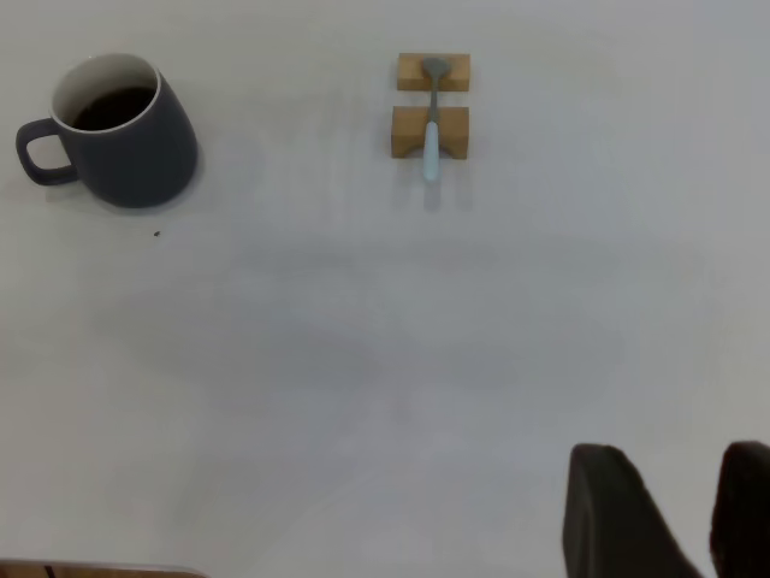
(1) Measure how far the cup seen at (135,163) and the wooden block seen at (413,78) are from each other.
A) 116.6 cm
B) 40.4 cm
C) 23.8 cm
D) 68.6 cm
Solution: C) 23.8 cm
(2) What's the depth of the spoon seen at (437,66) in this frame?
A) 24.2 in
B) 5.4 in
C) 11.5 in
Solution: A) 24.2 in
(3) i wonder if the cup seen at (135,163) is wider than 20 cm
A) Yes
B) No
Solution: B) No
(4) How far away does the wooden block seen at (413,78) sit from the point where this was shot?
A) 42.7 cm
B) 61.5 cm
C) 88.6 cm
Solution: B) 61.5 cm
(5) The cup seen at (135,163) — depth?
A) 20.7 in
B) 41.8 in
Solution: A) 20.7 in
